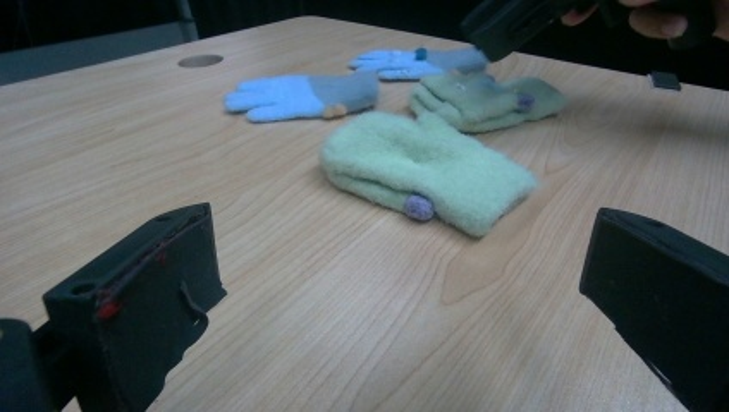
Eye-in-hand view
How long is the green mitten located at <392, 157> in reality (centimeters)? 10.8
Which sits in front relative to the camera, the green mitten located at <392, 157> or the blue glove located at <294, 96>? green mitten
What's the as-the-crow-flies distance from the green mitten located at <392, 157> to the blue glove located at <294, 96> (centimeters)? 14.0
